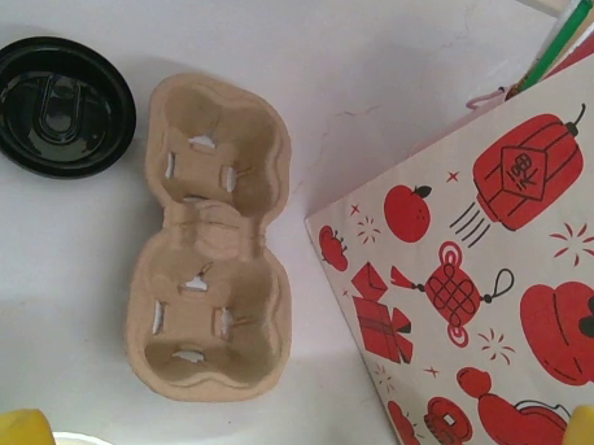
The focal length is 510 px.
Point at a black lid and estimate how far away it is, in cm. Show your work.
Position in the image: (57, 109)
Endpoints: (56, 38), (56, 177)
Span in the image = 177 - 38 = 139 px
Actual span ≈ 8.9 cm
Distance = focal length · actual span / span in the image = 510 · 8.9 / 139 = 32.7 cm
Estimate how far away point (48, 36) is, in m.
0.317
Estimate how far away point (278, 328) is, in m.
0.330
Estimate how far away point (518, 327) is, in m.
0.283
